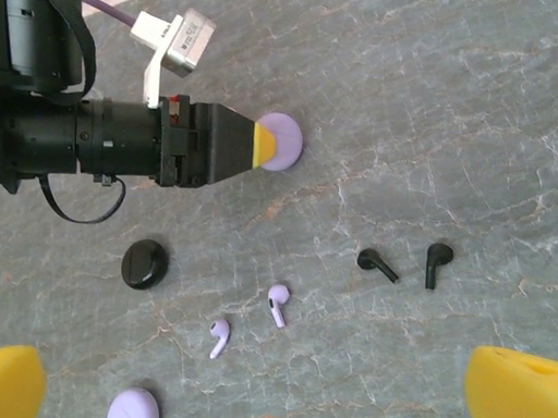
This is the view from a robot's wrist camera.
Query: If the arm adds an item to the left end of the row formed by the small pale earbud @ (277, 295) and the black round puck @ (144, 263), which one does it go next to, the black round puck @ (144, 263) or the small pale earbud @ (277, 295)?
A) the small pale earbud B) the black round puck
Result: B
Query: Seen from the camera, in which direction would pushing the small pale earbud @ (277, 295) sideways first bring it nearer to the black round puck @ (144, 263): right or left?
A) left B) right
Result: A
